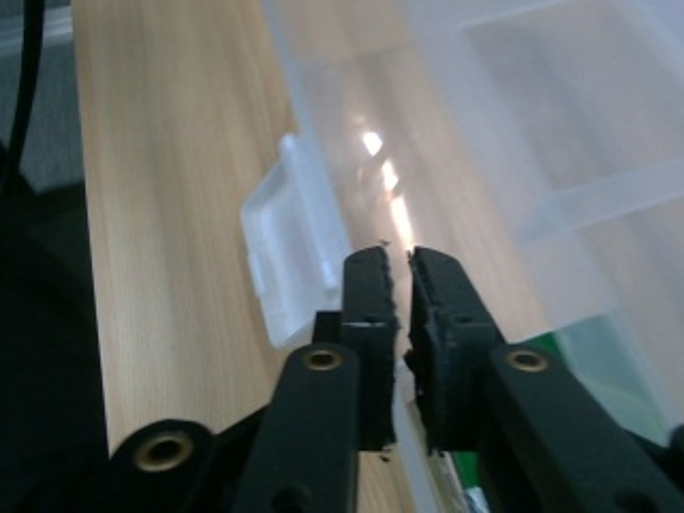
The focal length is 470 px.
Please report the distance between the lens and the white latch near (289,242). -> 19.3 centimeters
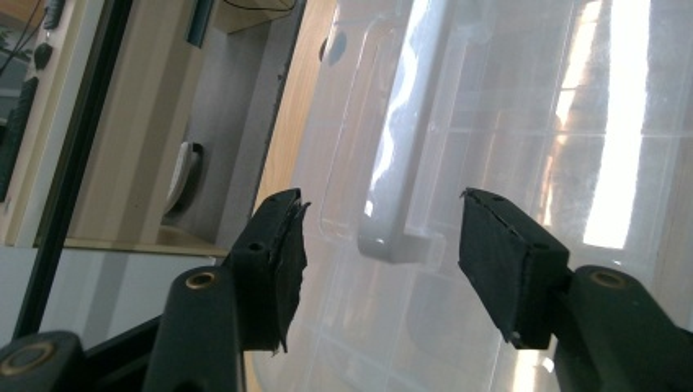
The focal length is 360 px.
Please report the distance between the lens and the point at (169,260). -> 133.4 centimeters
